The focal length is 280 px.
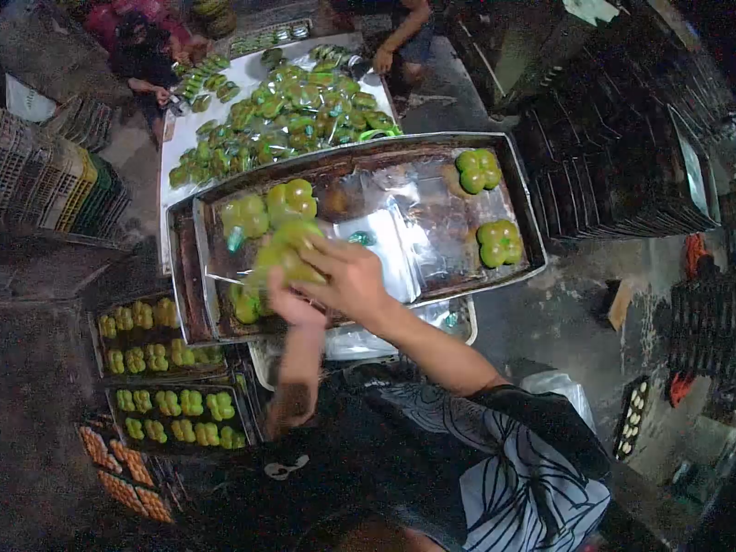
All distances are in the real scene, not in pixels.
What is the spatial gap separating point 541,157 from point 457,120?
59.2cm

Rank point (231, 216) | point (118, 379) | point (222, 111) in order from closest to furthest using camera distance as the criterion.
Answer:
point (231, 216)
point (118, 379)
point (222, 111)

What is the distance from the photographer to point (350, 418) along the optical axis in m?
0.373

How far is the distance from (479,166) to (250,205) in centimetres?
58.3

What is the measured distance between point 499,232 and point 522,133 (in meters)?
1.088

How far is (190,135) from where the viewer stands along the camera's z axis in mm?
1104

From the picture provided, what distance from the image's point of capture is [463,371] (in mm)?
321

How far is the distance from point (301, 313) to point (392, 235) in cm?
35.0

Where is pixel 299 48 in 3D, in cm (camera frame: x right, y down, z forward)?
(-33.8, -125.7, 115.1)

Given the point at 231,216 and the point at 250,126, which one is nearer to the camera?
the point at 231,216

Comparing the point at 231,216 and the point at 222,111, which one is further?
the point at 222,111

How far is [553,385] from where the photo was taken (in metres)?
1.111

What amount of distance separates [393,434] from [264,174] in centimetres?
62.4

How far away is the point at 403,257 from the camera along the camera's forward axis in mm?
632

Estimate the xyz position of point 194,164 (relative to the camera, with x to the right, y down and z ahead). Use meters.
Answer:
(-0.794, -0.534, 1.066)

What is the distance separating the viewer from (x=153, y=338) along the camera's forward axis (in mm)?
939

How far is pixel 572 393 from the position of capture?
105.0 centimetres

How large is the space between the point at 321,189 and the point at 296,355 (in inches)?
16.54

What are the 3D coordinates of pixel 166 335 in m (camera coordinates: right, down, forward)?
(-0.841, 0.248, 0.952)

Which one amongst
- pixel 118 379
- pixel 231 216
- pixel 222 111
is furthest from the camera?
pixel 222 111

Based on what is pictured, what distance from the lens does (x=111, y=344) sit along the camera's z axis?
3.002 feet

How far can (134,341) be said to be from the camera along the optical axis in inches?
36.38
